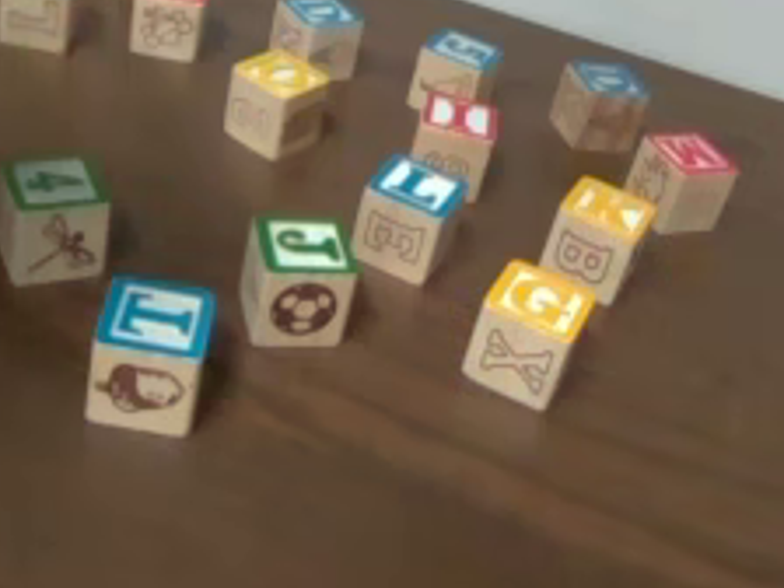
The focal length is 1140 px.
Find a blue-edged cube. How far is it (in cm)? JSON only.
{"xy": [152, 330], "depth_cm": 31.5}
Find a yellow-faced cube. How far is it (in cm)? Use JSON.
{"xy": [533, 313], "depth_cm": 35.8}
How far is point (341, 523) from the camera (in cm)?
31.1
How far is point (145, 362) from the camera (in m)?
0.311
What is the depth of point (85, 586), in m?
0.278
